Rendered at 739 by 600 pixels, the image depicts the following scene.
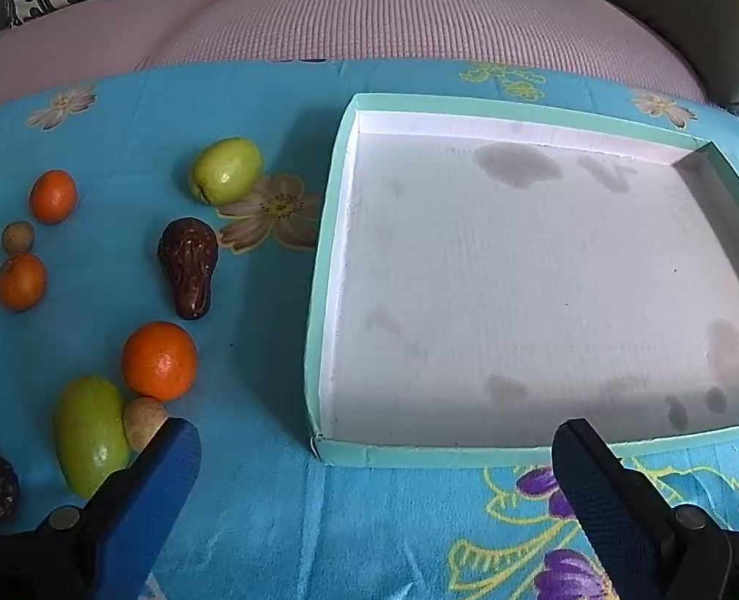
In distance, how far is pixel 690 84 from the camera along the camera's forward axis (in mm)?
431

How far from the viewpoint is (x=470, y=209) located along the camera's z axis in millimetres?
258

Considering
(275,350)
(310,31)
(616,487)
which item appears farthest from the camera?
(310,31)

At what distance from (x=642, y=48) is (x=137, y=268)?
0.618 metres

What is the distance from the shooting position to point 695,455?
0.168 meters

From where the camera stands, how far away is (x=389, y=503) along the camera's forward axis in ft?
0.546

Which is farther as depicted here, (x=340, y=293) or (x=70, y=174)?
(x=70, y=174)

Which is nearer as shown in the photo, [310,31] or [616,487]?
[616,487]

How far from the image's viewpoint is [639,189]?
275 millimetres

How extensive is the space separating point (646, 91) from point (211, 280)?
45.4 centimetres

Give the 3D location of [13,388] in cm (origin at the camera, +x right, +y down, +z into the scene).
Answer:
(-19.3, 4.8, 18.6)

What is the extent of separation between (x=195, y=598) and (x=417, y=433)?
11.5 centimetres

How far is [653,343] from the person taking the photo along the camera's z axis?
0.667 ft

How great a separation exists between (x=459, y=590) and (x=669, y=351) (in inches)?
6.27

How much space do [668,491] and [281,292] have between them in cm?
21.3

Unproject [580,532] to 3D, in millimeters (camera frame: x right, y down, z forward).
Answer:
(87, 96, 155)

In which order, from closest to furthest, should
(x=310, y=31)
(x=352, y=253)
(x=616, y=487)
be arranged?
1. (x=616, y=487)
2. (x=352, y=253)
3. (x=310, y=31)

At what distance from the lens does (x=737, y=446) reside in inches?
6.60

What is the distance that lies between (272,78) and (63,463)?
340mm

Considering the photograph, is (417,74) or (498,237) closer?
(498,237)

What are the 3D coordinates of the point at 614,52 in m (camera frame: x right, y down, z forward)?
(0.298, -0.301, 0.432)

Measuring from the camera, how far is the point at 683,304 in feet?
0.714

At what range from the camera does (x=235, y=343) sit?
209mm
